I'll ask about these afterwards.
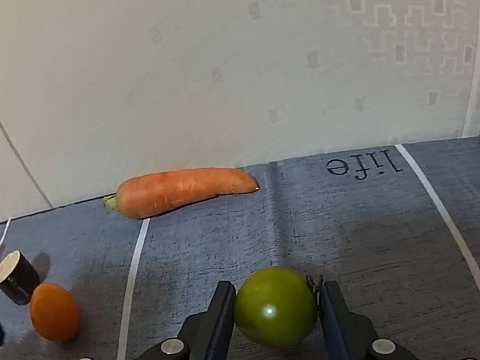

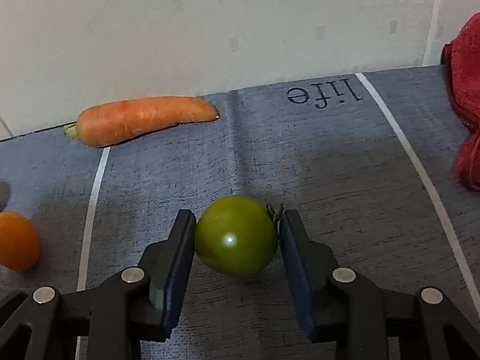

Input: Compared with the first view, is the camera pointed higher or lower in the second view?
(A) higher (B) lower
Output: B
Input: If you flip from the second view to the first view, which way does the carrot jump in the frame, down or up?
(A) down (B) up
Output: A
